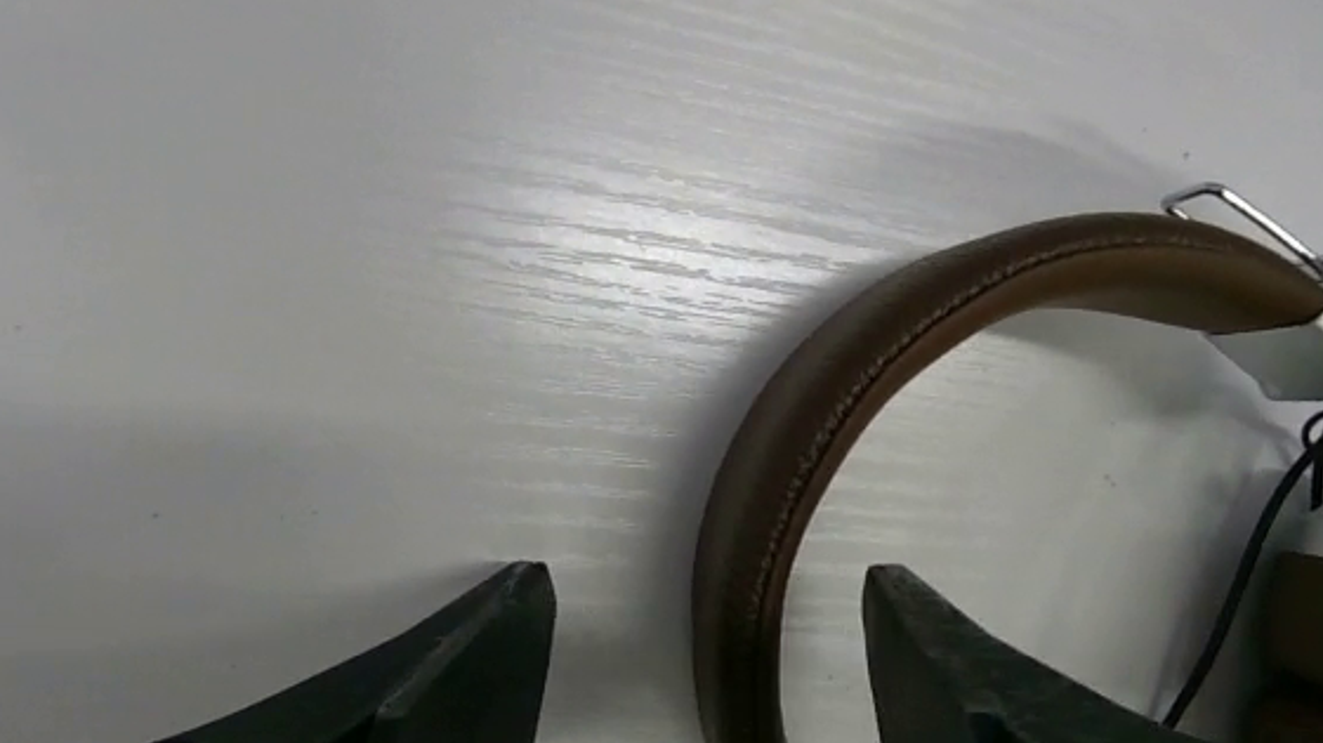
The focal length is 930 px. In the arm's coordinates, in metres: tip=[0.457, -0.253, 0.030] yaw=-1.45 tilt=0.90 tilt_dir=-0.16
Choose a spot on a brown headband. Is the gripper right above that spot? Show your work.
Brown headband: at (758, 491)
Spot straight below the gripper: (703, 580)
Offset right in the image ≈ 0.005 m
Offset up in the image ≈ 0.016 m
Image right, in the arm's axes = (cos(yaw), sin(yaw)) = (cos(-1.45), sin(-1.45)) = (0.121, -0.993)
Image up, in the arm's axes = (-sin(yaw), cos(yaw)) = (0.993, 0.121)
Move = offset right × image right + offset up × image up = 0.005 × (0.121, -0.993) + 0.016 × (0.993, 0.121) = (0.016, -0.003) m
New position = tip + move = (0.457, -0.253) + (0.016, -0.003) = (0.473, -0.256) m
Length of the move = √(0.016² + (-0.003)²) = 0.016 m
Lined up (within 0.02 m)? 0.016 < 0.02, so yes
